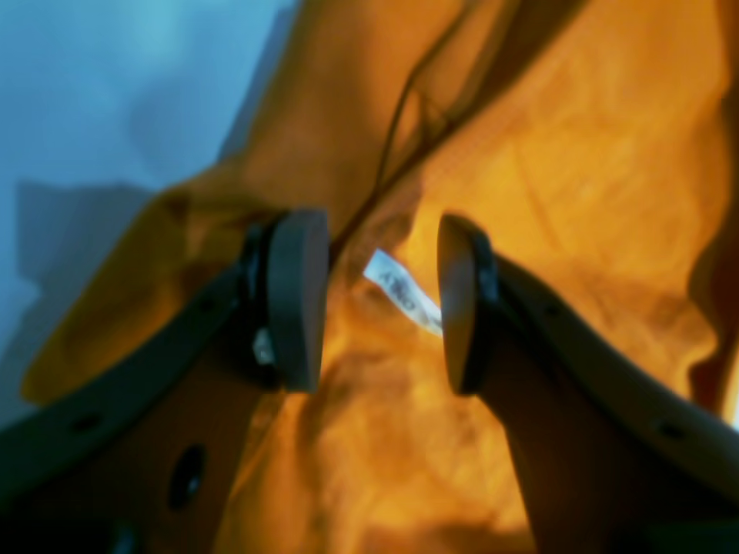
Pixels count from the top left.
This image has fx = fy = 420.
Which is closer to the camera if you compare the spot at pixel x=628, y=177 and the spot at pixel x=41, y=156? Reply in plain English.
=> Of the spot at pixel x=628, y=177 and the spot at pixel x=41, y=156, nearest the camera position is the spot at pixel x=41, y=156.
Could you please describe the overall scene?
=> A crumpled piece of orange fabric fills most of the view, with a pale bluish surface visible at the upper left. Two dark gripper fingers extend in from the lower corners, and a small white tag on the fabric is visible between their tips.
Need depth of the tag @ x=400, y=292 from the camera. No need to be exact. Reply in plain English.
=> The distance between the lens and the tag @ x=400, y=292 is 149 millimetres.
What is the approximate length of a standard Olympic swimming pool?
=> 50 metres
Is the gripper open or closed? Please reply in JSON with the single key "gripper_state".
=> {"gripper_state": "open"}
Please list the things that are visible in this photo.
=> Orange fabric, a small white tag, two dark gripper fingers, a pale blue surface
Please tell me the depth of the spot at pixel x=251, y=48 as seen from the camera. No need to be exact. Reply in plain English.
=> The spot at pixel x=251, y=48 sits 134 millimetres from the camera.
